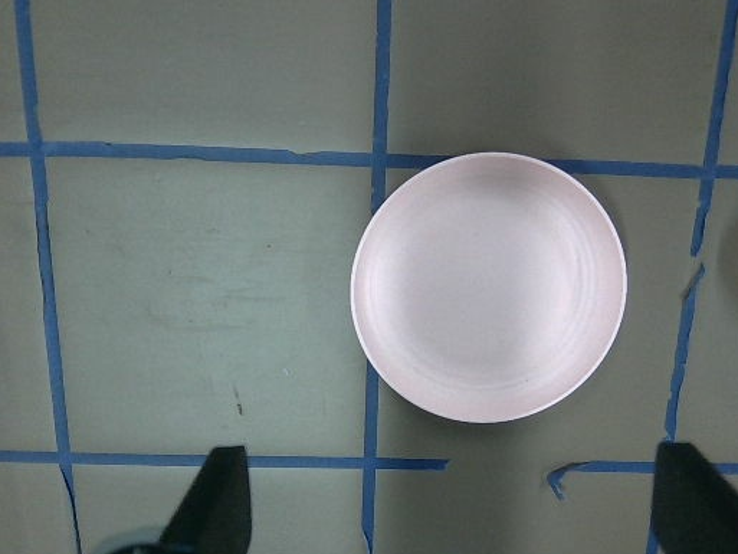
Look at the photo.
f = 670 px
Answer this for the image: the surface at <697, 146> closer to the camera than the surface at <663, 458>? No.
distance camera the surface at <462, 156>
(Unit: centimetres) 47.2
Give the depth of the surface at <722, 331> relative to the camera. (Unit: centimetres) 49.9
